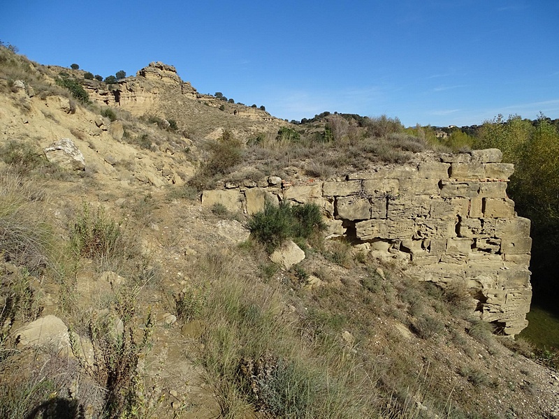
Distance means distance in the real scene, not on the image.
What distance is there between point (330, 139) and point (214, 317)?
662 centimetres

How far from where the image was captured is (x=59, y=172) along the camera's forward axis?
6133mm

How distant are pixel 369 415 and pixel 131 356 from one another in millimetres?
1954

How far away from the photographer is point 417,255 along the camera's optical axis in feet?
23.8

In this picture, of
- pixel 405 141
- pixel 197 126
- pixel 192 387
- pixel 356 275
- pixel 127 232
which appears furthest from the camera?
pixel 197 126

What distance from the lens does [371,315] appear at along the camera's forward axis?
17.1 feet

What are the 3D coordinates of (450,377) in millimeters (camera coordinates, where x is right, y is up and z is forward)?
(2632, -2589, 4625)

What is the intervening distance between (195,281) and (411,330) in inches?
158

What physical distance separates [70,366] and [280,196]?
537 centimetres

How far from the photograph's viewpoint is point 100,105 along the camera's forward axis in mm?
12898

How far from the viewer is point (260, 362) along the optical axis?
2.69m

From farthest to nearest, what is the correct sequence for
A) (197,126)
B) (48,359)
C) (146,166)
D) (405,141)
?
(197,126) > (146,166) > (405,141) > (48,359)

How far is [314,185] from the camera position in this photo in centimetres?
701

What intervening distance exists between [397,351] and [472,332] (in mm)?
2487

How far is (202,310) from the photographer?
323 cm

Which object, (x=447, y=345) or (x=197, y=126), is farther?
(x=197, y=126)

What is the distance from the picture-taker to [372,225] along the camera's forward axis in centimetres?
707

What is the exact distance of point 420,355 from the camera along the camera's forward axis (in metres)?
4.82

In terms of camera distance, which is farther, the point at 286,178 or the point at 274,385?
the point at 286,178

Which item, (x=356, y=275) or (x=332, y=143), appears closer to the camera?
(x=356, y=275)

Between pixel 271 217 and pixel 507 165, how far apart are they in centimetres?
565

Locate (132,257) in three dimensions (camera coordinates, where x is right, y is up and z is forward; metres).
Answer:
(-2.01, -0.65, 4.09)

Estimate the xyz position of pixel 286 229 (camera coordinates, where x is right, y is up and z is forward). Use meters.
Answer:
(0.15, -0.40, 6.07)
